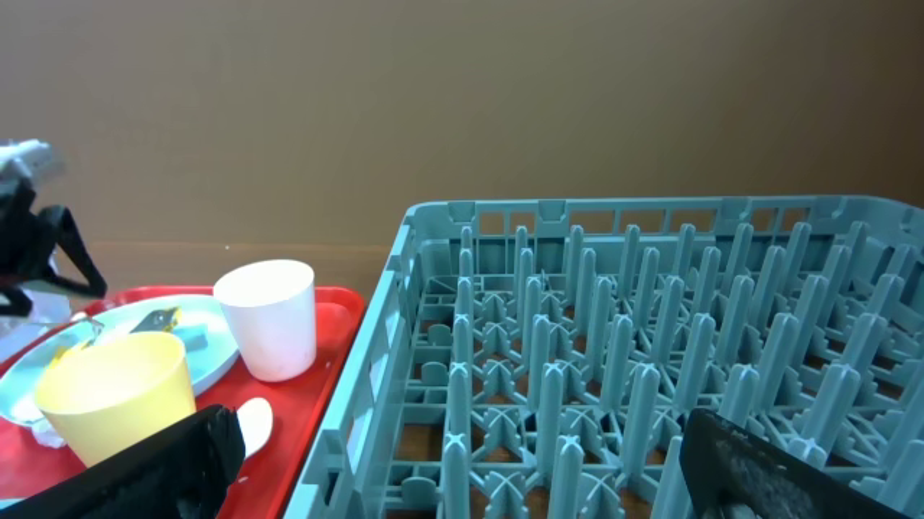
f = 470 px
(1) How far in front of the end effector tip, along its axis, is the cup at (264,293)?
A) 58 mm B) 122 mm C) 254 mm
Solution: C
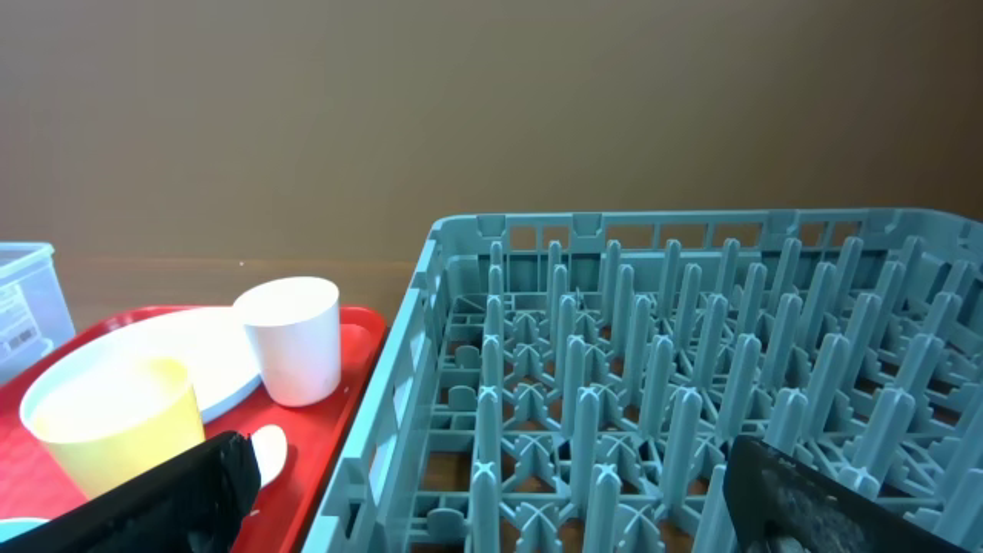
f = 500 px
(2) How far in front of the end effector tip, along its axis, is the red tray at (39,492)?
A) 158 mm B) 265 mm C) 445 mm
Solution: A
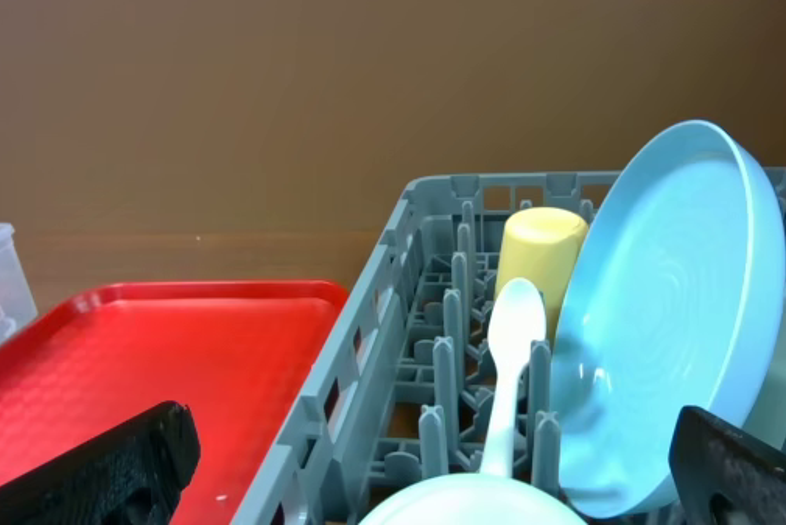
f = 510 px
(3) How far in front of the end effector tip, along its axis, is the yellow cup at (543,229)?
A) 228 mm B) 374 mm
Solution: A
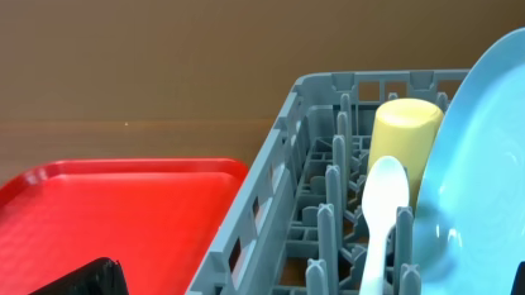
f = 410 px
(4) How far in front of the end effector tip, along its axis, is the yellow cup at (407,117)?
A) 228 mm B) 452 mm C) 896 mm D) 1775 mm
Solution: A
